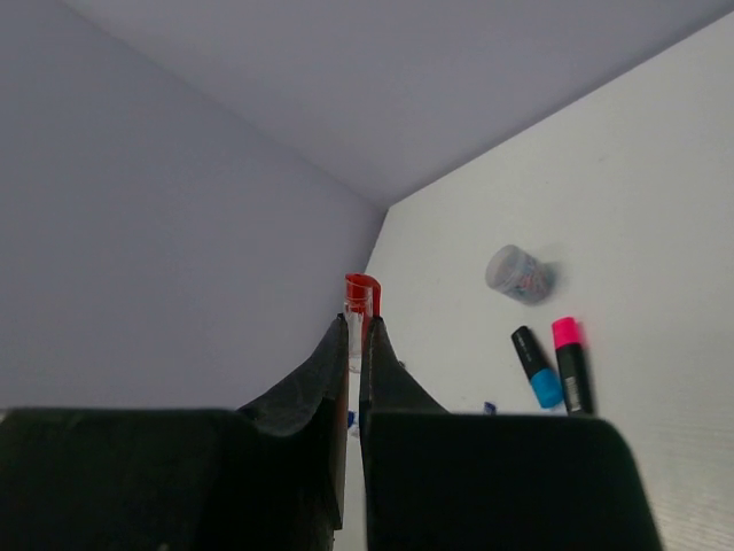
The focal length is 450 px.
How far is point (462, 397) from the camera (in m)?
0.554
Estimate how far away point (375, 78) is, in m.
0.767
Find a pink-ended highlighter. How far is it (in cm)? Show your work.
Pixel: (567, 335)
Opposite edges: (558, 369), (585, 364)
Size in the image = √((585 - 558)² + (369 - 364)²) = 27 px
True size ≈ 2.5 cm
Distance from the camera = focal length × true size / size in the image = 450 × 2.5 / 27 = 41.7 cm
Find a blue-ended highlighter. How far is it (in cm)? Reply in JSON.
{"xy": [544, 379], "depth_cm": 44.7}
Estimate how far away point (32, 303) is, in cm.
72.9
